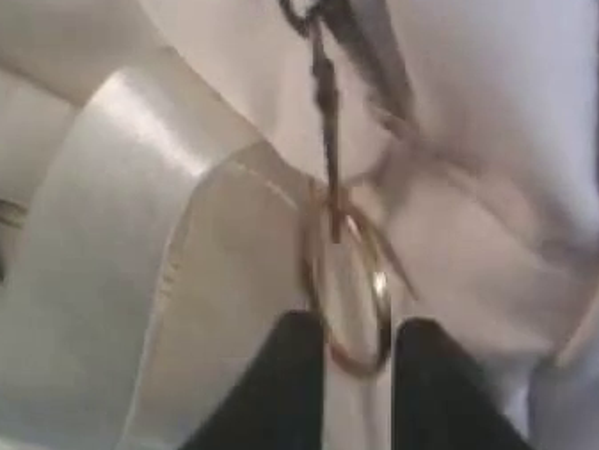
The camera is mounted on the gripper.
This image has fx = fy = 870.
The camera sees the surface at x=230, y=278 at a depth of 0.224 m.
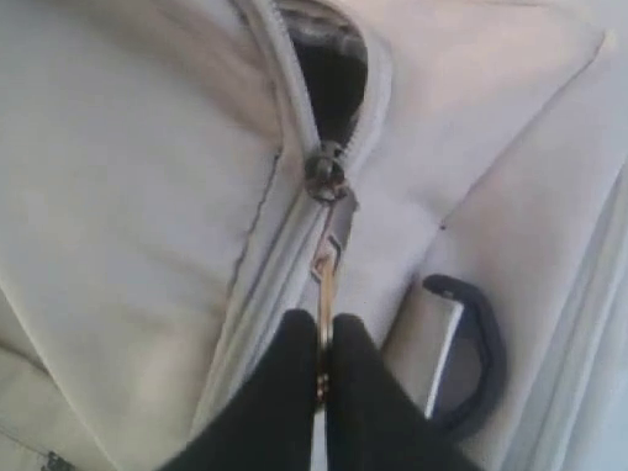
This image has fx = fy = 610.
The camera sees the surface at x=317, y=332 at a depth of 0.108 m.
